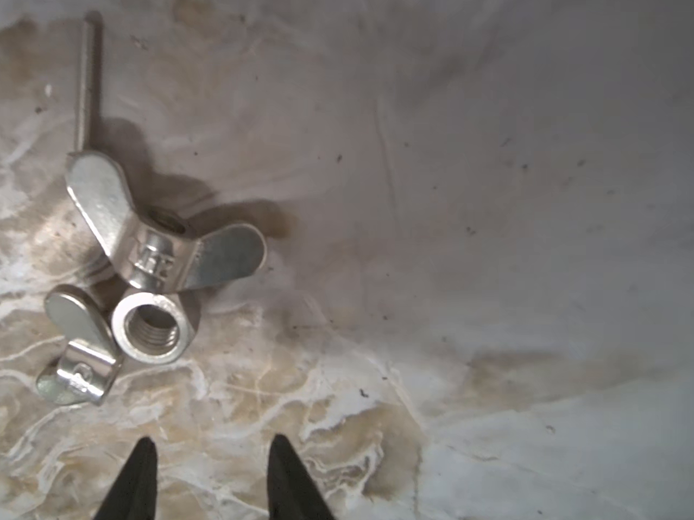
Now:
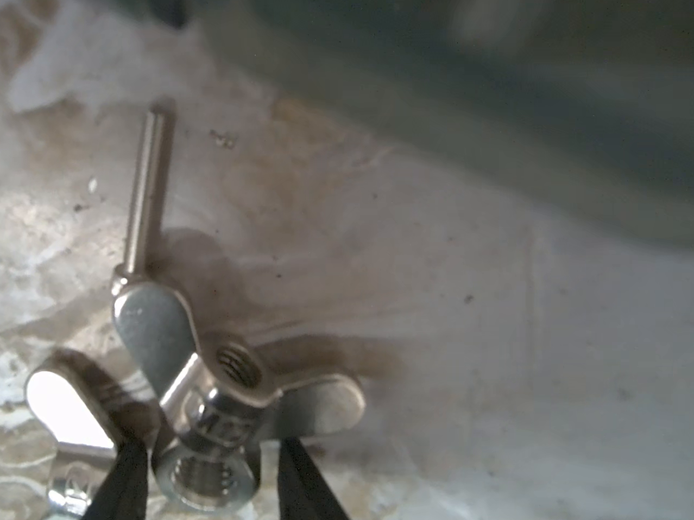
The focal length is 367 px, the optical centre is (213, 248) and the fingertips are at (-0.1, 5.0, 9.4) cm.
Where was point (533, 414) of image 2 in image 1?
[406, 258]
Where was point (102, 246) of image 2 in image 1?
[59, 141]
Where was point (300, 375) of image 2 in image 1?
[216, 229]
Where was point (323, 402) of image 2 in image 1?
[234, 244]
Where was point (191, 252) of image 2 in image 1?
[128, 140]
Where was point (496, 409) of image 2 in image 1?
[378, 256]
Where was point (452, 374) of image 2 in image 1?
[339, 228]
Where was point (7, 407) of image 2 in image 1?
out of view
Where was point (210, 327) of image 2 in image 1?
[149, 203]
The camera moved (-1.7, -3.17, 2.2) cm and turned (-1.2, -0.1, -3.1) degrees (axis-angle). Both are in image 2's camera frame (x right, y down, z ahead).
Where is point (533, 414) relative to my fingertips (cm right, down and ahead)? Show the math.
In image 1: (406, 258)
Lens distortion: small
Corrected for the turn = (406, 258) rotated by (1.2, 0.1, 3.1) degrees = (406, 261)
Disparity in y = 261 - 414 = -153 px
Pixels from centre = 261 - 248 = 13 px
Depth = (focal length * move down - pixels from centre * move ahead) / disparity = (367 * (-3.17) - 13 * 2.2) / (-153) = (-1163.39 - 28.6) / (-153) = -1191.99 / (-153) = 7.8 cm
Right of the camera: about 6.8 cm
Down from the camera: about 3.3 cm
Offset = (right, down, depth) - fingertips = (6.8, 3.3, 7.8) - (-0.1, 5.0, 9.4) = (6.9, -1.7, -1.6) cm
Between the fingers? no
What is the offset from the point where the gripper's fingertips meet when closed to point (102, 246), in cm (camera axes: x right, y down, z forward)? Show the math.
In image 1: (59, 141)
Lens distortion: small
Corrected for the turn = (59, 141) rotated by (1.2, 0.1, 3.1) degrees = (65, 124)
Disparity in y = 124 - 246 = -122 px
Pixels from centre = 124 - 248 = -124 px
Depth = (focal length * move down - pixels from centre * move ahead) / disparity = (367 * (-3.17) - (-124) * 2.2) / (-122) = (-1163.39 - (-272.8)) / (-122) = -890.59 / (-122) = 7.3 cm
Right of the camera = (x - centre x) * depth / focal length = (102 - 213) * 7.3 / 367 = -2.2 cm
Down from the camera = (y - centre y) * depth / focal length = (246 - 248) * 7.3 / 367 = 0.0 cm
Offset = (right, down, depth) - fingertips = (-2.2, 0.0, 7.3) - (-0.1, 5.0, 9.4) = (-2.1, -5.0, -2.1) cm
Between the fingers? no
